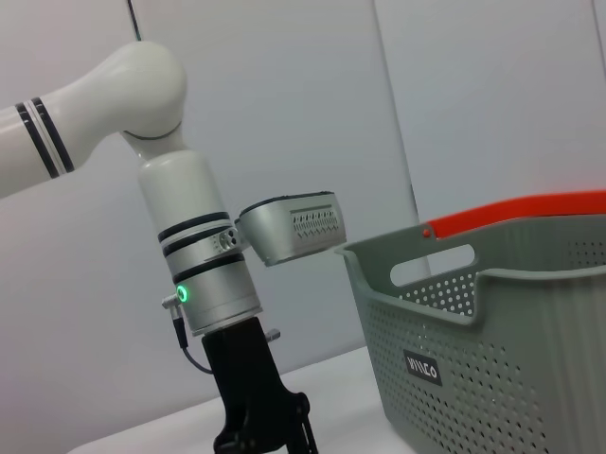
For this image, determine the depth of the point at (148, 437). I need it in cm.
about 79.2 cm

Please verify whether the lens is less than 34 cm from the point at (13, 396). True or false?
false

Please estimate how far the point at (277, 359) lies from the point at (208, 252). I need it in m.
about 0.456 m

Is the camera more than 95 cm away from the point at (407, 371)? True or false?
false

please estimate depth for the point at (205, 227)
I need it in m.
about 0.502 m

